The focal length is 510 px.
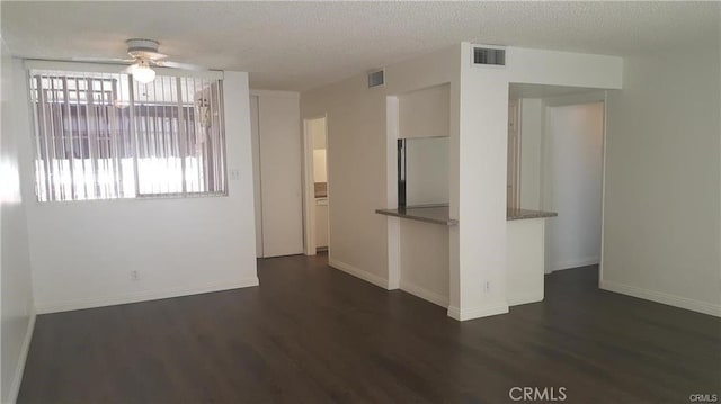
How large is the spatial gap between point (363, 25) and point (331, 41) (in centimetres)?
57

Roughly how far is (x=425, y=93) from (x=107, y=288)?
381cm

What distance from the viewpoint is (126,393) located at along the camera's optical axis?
331cm

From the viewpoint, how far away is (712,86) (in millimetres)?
4547

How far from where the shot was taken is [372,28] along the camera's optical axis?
3.86m

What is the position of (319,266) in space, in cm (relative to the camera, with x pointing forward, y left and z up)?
(710, 57, -89)

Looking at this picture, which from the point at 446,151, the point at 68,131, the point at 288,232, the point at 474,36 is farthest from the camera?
the point at 288,232

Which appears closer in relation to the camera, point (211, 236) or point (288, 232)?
point (211, 236)

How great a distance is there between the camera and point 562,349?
3.88 m

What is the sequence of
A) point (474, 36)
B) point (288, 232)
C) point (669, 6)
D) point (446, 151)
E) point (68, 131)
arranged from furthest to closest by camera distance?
1. point (288, 232)
2. point (446, 151)
3. point (68, 131)
4. point (474, 36)
5. point (669, 6)

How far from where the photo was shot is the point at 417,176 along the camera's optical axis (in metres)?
5.86

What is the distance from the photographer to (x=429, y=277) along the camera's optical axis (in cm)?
528

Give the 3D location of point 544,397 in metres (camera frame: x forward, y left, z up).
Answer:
(3.13, -1.12, -1.19)

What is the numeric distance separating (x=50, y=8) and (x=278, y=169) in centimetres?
467

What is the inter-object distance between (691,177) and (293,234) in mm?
5272

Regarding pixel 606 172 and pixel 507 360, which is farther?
pixel 606 172

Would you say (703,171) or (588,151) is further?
(588,151)

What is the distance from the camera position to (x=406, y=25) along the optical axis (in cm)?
378

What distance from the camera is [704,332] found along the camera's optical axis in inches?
165

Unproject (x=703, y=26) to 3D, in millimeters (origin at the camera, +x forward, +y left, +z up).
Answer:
(4035, -2688, 1377)

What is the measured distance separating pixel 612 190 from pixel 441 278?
214cm

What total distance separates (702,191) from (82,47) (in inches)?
222

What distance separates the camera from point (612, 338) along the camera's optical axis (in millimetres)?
4109
